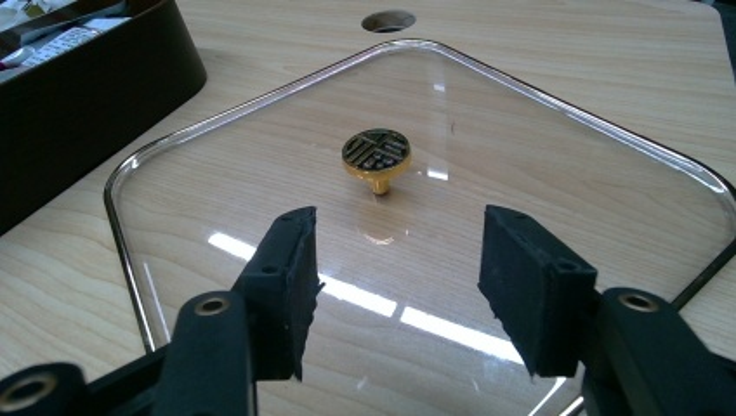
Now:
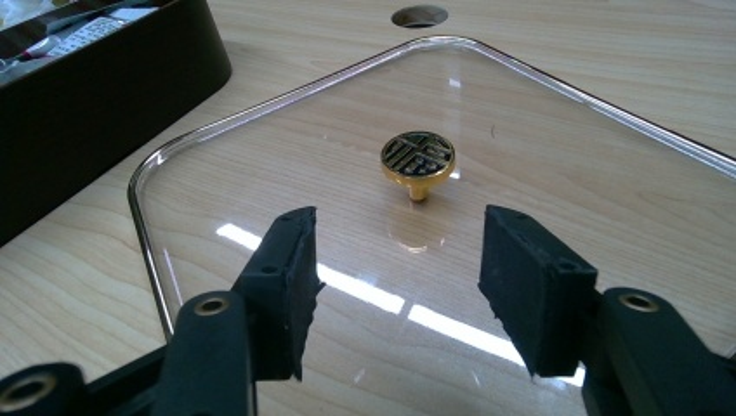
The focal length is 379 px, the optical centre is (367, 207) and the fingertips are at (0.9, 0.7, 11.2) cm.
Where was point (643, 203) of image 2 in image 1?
[586, 190]
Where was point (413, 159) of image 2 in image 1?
[371, 154]
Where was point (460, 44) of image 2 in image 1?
[424, 46]
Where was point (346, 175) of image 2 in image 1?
[313, 173]
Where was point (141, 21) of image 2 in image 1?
[114, 31]
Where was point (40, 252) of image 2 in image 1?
[17, 254]
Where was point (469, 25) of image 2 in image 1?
[433, 28]
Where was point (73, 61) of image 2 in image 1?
[47, 70]
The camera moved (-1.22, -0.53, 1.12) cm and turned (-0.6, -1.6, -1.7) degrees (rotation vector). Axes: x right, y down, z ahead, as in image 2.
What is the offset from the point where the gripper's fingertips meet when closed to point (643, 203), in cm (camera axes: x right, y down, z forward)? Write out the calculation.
In image 1: (586, 190)
Lens distortion: small
Corrected for the turn = (586, 190) rotated by (0.6, 1.6, 1.7) degrees = (601, 192)
Parallax in x = 601 − 643 = -42 px
Pixels from centre = 601 − 367 = 234 px
Depth = (focal length × move right − pixels from centre × move ahead) / parallax = (379 × (-1.22) − 234 × 1.12) / (-42) = (-462.38 − 262.08) / (-42) = -724.46 / (-42) = 17.2 cm
Right of the camera ≈ 12.7 cm
Down from the camera ≈ -0.2 cm
Offset = (right, down, depth) − fingertips = (12.7, -0.2, 17.2) − (0.9, 0.7, 11.2) = (11.8, -0.9, 6.0) cm
Would closing now pinch that exact spot? no
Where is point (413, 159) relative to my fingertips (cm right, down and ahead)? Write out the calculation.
In image 1: (371, 154)
Lens distortion: small
Corrected for the turn = (371, 154) rotated by (0.6, 1.6, 1.7) degrees = (383, 150)
Parallax in x = 383 − 413 = -30 px
Pixels from centre = 383 − 367 = 16 px
Depth = (focal length × move right − pixels from centre × move ahead) / parallax = (379 × (-1.22) − 16 × 1.12) / (-30) = (-462.38 − 17.92) / (-30) = -480.3 / (-30) = 16.0 cm
Right of the camera = (x − centre x) × depth / focal length = (413 − 367) × 16.0 / 379 = 1.9 cm
Down from the camera = (y − centre y) × depth / focal length = (159 − 207) × 16.0 / 379 = -2.0 cm
Offset = (right, down, depth) − fingertips = (1.9, -2.0, 16.0) − (0.9, 0.7, 11.2) = (1.0, -2.7, 4.8) cm
Would closing now pinch that exact spot? no
